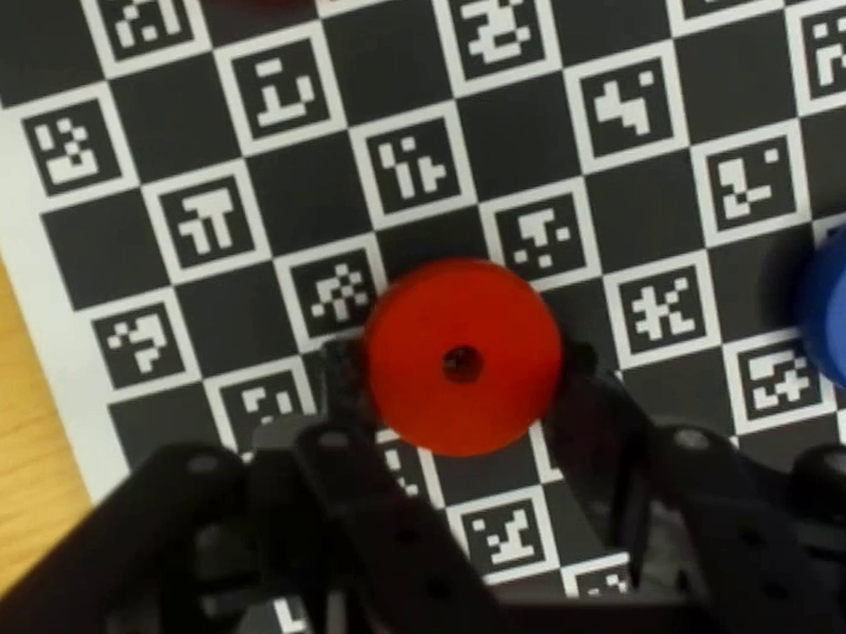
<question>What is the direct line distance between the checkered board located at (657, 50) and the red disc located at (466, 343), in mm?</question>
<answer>63 mm</answer>
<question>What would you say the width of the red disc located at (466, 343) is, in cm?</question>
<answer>3.5 cm</answer>
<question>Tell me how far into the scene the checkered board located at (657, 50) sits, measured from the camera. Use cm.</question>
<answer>15.8 cm</answer>
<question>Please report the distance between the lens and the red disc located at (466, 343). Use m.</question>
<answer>0.158 m</answer>
